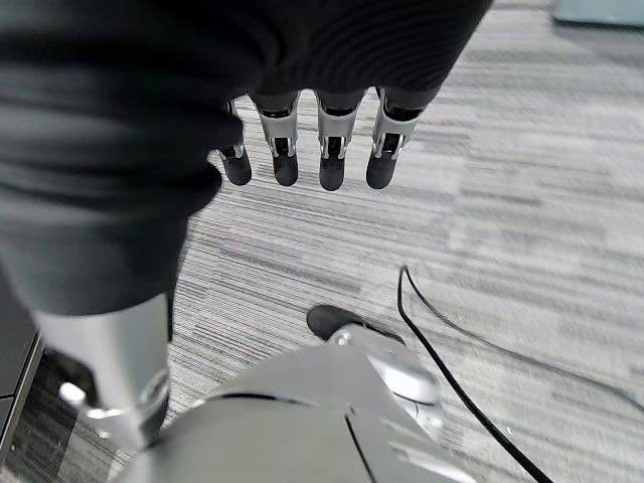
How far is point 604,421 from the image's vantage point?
0.464 meters

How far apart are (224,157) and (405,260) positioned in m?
0.529

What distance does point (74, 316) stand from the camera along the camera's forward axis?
2.59 inches

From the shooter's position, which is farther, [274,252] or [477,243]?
[274,252]

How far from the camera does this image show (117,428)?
0.085m

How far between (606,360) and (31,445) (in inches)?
47.57

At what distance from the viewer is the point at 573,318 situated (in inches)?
19.92

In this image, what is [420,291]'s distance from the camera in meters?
0.584

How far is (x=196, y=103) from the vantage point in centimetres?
6.2

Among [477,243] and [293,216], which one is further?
[293,216]

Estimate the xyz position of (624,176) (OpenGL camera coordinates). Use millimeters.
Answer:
(532, 134, -526)

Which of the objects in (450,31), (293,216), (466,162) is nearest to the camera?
(450,31)

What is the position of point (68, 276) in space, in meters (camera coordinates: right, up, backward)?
(-0.047, -0.004, -0.062)

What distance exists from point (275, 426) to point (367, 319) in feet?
1.603

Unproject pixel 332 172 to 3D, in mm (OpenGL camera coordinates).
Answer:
(15, 48, -181)

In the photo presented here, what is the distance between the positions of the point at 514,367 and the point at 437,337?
12.2 cm

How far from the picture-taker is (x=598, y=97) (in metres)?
0.564

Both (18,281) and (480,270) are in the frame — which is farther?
(480,270)

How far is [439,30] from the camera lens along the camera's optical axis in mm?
73

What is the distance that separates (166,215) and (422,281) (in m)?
0.577

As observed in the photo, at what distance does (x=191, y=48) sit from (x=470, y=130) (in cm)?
69.4

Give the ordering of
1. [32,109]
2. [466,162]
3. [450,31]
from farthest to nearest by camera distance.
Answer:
1. [466,162]
2. [450,31]
3. [32,109]

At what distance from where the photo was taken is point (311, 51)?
7.5 cm
